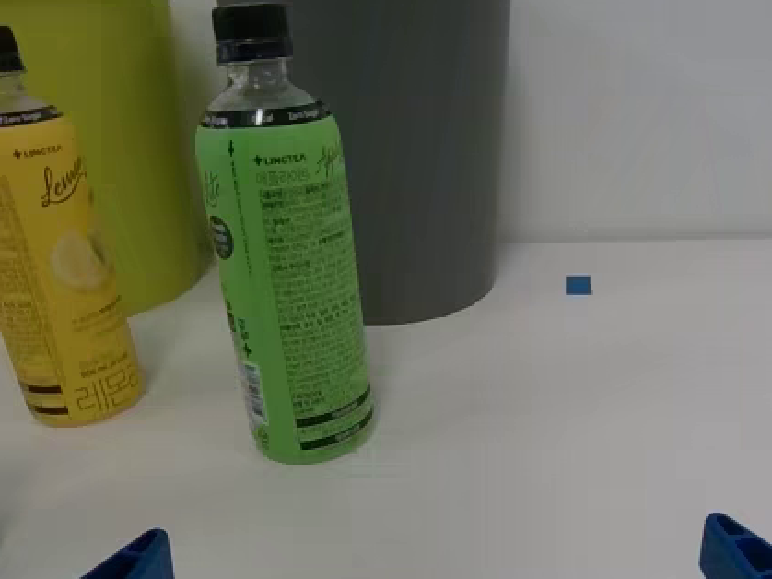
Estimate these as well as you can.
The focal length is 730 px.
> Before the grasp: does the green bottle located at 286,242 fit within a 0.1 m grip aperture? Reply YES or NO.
YES.
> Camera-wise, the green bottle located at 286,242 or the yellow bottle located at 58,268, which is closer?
The green bottle.
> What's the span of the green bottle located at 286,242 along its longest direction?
0.206 m.
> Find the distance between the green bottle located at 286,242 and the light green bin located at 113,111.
0.261 m.
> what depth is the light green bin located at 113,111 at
0.486 m.
